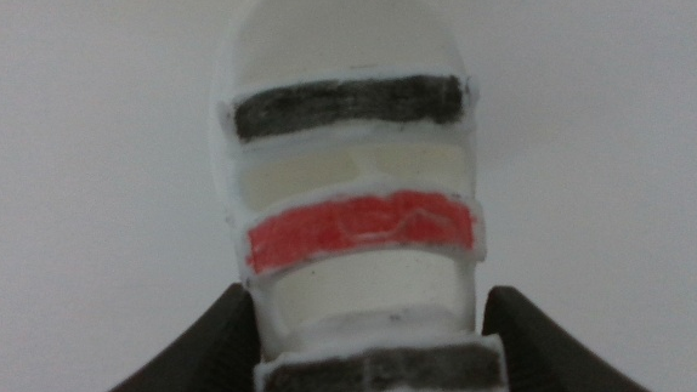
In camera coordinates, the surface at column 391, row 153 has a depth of 92 millimetres.
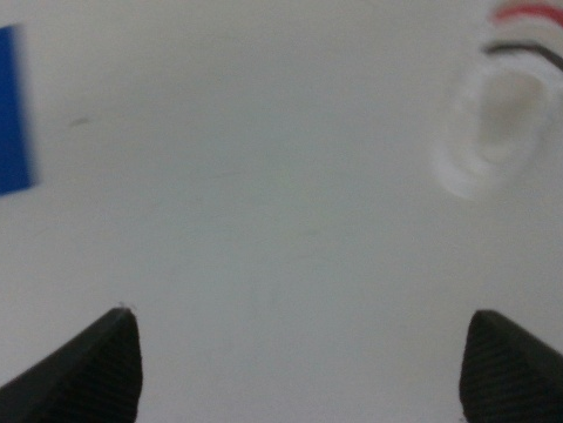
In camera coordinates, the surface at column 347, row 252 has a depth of 284 millimetres.
